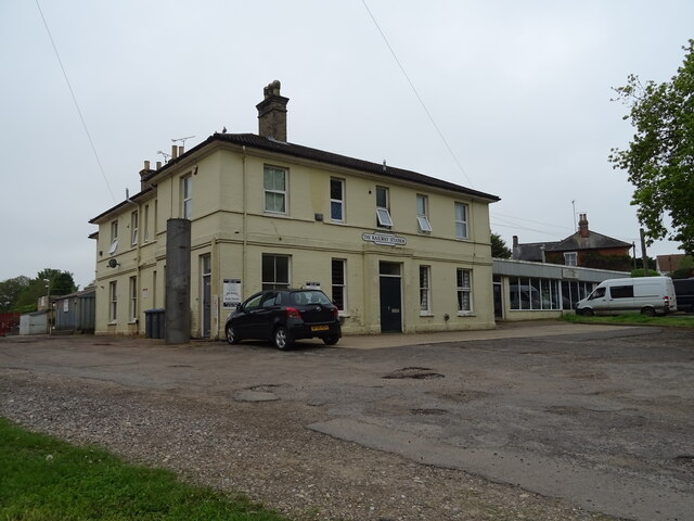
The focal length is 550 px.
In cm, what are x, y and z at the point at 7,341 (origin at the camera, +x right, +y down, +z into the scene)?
(-1419, 337, 2284)

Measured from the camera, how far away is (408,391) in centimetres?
816

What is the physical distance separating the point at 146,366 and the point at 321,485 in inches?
319

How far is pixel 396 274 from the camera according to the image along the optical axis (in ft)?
74.2

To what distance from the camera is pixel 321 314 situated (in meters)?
14.4

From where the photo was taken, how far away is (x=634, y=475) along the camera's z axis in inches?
175

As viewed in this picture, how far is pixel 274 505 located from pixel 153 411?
3.38 metres

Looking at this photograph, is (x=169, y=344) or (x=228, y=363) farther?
(x=169, y=344)

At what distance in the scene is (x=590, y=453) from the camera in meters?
5.05

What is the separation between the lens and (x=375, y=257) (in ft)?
70.5

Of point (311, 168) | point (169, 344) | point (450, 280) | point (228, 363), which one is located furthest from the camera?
point (450, 280)

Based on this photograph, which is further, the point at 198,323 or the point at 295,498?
the point at 198,323

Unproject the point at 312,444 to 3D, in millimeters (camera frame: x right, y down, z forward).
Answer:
(-328, 1763, 5250)

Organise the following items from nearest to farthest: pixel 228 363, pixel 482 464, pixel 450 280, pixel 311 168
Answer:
pixel 482 464
pixel 228 363
pixel 311 168
pixel 450 280

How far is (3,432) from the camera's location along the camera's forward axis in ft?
17.3

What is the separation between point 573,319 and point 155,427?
28355 millimetres

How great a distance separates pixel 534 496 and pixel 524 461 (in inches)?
33.3

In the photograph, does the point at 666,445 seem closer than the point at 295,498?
No

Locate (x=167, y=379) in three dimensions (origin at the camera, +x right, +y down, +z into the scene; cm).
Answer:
(-306, 202, 932)

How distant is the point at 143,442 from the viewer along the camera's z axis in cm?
523

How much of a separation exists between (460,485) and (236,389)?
492cm

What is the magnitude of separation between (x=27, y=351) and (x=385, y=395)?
12.8m

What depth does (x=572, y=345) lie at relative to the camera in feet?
47.9
